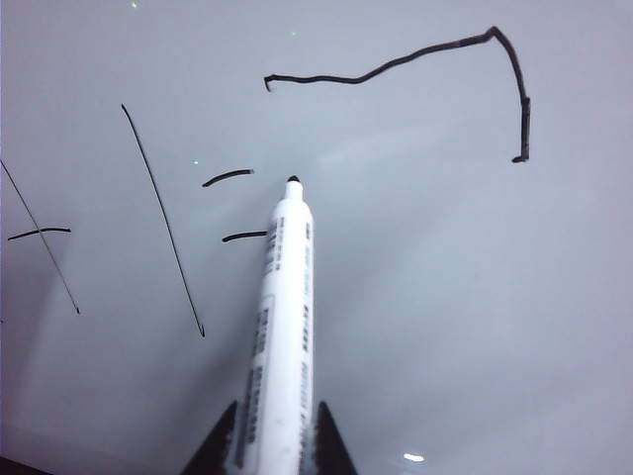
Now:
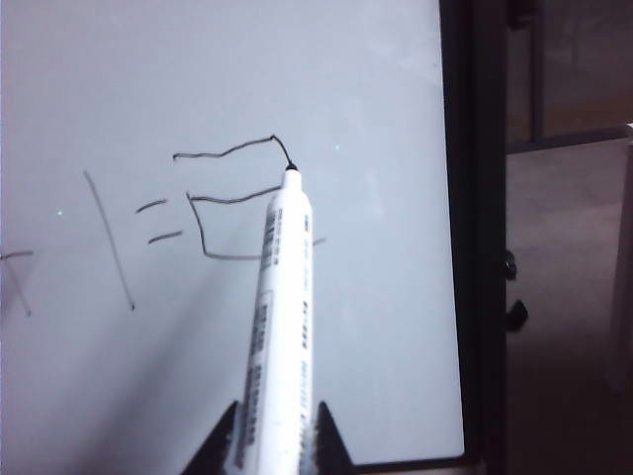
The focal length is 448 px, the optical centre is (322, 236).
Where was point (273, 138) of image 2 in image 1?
[492, 35]
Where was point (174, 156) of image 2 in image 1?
[267, 80]
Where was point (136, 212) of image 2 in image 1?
[204, 186]
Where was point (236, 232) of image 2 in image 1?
[376, 243]
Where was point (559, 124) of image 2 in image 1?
out of view
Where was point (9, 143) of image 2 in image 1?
[17, 49]
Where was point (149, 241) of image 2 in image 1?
[225, 239]
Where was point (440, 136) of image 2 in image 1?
out of view
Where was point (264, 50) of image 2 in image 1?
out of view
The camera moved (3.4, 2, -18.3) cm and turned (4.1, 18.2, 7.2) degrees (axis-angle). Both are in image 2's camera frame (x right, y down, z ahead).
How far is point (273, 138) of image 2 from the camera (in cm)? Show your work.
In image 1: (492, 35)
Lens distortion: small
Corrected for the turn = (492, 35) rotated by (-4.1, -18.2, -7.2) degrees = (318, 73)
Parallax in y = 73 - 138 = -65 px
Pixels from centre = 73 - 236 = -163 px
Depth = (focal length * move down - pixels from centre * move ahead) / parallax = (448 * 2 - (-163) * (-18.3)) / (-65) = (896 - 2982.9) / (-65) = -2086.9 / (-65) = 32.1 cm
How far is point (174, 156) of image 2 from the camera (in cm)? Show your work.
In image 1: (267, 80)
Lens distortion: small
Corrected for the turn = (267, 80) rotated by (-4.1, -18.2, -7.2) degrees = (95, 119)
Parallax in x = 95 - 174 = -79 px
Pixels from centre = 95 - 322 = -227 px
Depth = (focal length * move right - pixels from centre * move ahead) / parallax = (448 * 3.4 - (-227) * (-18.3)) / (-79) = (1523.2 - 4154.1) / (-79) = -2630.9 / (-79) = 33.3 cm
